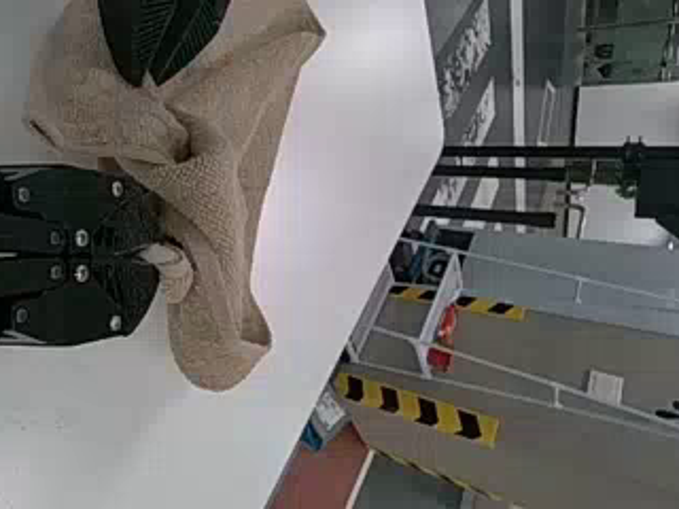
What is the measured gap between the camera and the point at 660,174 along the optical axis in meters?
1.818

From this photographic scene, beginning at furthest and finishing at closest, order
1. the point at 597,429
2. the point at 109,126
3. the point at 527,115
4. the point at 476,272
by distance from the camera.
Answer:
the point at 527,115 → the point at 476,272 → the point at 597,429 → the point at 109,126

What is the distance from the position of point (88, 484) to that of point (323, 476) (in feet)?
7.650

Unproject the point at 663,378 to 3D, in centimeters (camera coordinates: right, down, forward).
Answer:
(133.9, 51.5, 196.7)

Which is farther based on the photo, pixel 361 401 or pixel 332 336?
pixel 361 401

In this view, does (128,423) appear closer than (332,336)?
Yes

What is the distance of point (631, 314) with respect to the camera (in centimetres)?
217.9

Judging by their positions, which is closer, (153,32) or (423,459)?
(153,32)

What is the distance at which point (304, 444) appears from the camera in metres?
2.187

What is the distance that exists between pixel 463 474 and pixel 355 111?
2.388 m

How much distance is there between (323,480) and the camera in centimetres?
241.5

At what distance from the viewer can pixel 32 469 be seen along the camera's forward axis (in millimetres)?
273

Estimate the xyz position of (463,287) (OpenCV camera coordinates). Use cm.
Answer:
(68.1, 18.1, 258.2)

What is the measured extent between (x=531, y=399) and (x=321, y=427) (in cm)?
89.5

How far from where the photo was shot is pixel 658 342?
2.080 metres

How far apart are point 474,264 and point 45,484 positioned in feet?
8.455

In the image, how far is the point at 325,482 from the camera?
95.94 inches

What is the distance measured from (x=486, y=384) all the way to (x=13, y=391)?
211.7 centimetres

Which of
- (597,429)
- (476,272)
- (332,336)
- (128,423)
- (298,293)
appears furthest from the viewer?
(476,272)

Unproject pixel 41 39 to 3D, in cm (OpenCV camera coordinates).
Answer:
(-16.6, -12.0, 24.6)

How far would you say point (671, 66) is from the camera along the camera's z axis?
24.900ft

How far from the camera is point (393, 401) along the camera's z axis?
222.2cm
